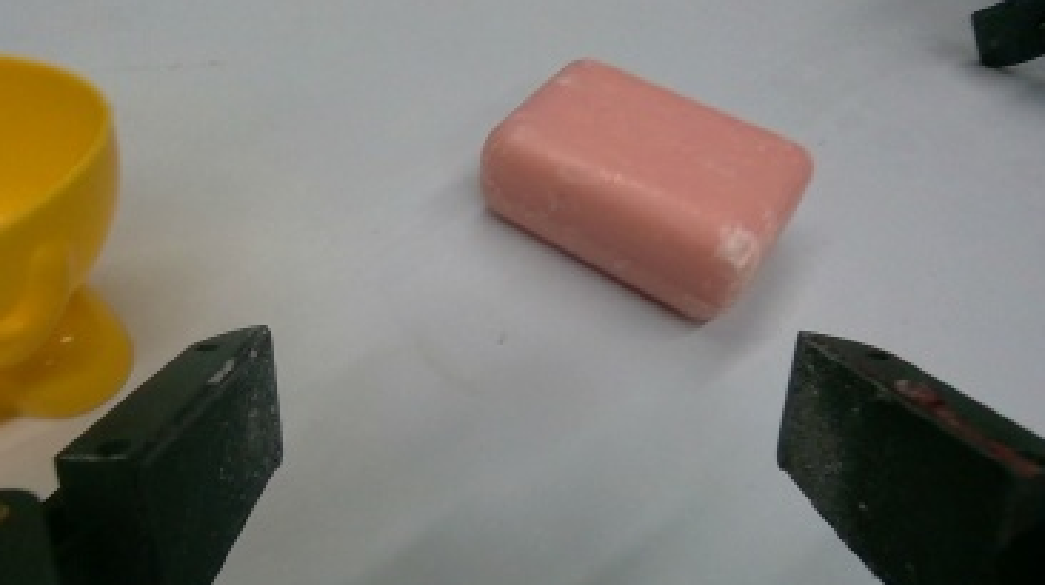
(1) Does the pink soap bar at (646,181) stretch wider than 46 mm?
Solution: Yes.
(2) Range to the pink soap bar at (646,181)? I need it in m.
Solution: 0.151 m or so.
